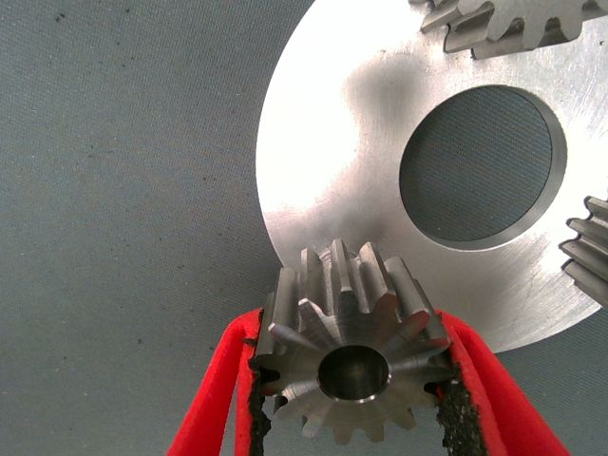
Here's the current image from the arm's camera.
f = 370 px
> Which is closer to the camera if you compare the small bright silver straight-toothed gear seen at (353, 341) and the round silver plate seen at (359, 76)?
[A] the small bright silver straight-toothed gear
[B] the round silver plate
A
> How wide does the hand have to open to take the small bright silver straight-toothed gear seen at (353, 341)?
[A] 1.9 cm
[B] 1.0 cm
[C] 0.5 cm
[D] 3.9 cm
D
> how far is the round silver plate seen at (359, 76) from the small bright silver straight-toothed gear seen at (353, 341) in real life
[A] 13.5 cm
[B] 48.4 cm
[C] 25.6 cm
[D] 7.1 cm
D
